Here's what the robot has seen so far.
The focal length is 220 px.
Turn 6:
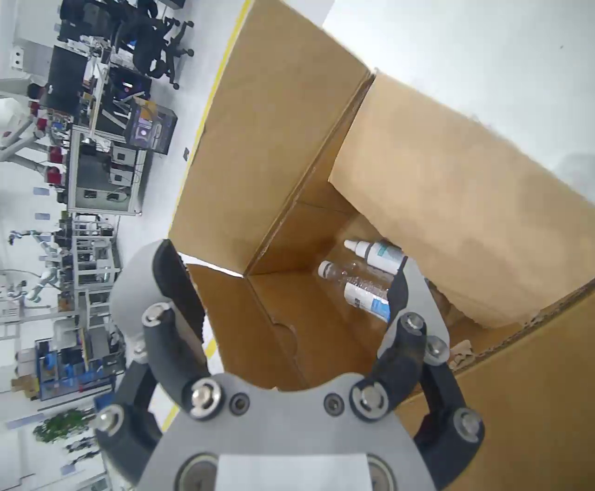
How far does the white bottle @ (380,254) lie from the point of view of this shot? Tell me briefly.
The camera is 32.7 centimeters from the white bottle @ (380,254).
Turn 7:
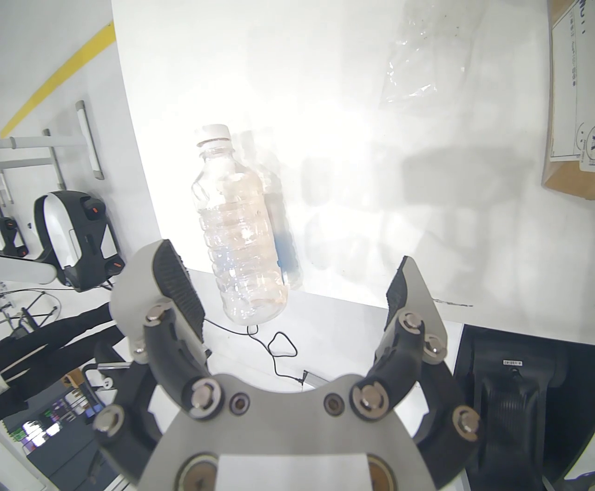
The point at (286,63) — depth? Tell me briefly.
Approximately 17.8 centimeters.
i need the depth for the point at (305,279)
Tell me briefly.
The depth is 23.9 centimeters.
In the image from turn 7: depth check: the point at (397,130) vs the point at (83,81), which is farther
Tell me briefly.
Probably the point at (83,81).
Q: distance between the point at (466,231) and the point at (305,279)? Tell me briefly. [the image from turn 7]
Somewhere around 14.6 centimeters.
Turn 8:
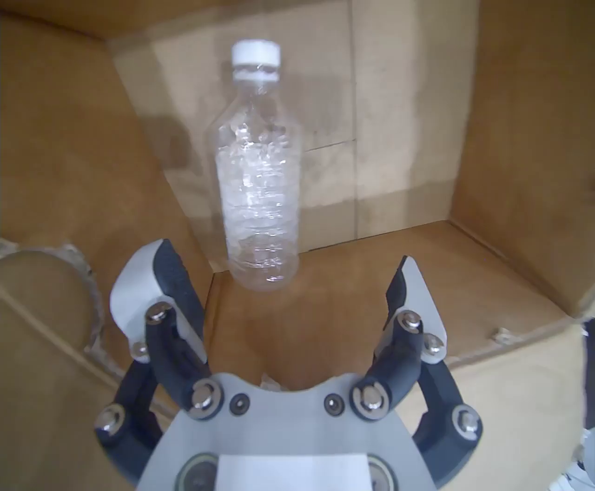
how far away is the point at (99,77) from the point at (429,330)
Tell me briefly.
Straight line: 24.0 centimeters.
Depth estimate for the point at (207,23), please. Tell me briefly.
About 14.9 centimeters.
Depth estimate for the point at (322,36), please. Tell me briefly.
The camera is 16.2 centimeters from the point at (322,36).
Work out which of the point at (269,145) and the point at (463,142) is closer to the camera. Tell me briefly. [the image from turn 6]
The point at (463,142) is in front.
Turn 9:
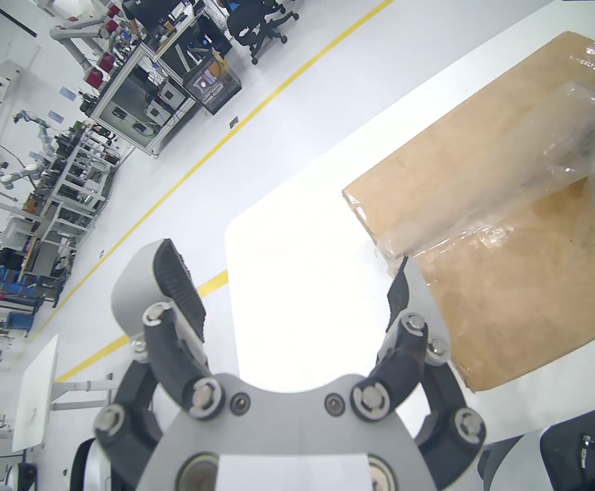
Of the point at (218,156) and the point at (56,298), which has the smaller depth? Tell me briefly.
The point at (218,156) sits closer.
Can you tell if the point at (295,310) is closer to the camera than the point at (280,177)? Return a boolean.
true
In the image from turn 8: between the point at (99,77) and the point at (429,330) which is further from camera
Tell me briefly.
The point at (99,77), it's more distant.
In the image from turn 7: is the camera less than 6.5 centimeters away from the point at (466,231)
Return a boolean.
false
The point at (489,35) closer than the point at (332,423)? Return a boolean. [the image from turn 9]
false
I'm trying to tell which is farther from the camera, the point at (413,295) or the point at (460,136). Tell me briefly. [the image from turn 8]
The more distant is the point at (460,136).
